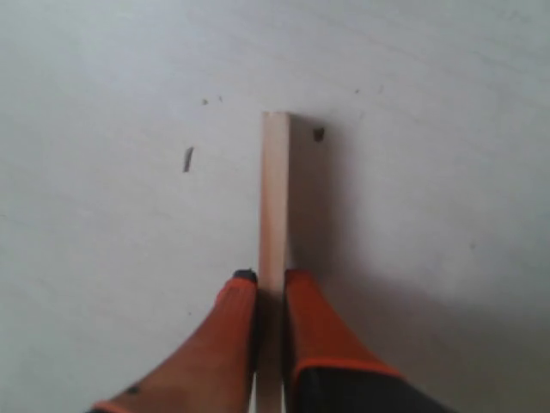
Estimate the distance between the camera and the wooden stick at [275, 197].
10.2 centimeters.
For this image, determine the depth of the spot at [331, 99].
10.4 centimeters.
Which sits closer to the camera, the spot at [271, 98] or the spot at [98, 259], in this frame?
The spot at [271, 98].
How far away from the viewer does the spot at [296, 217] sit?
11.6 centimeters.
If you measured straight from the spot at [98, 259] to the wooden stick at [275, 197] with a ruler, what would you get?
7.4 centimeters.
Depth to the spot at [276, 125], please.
10.0 centimeters.
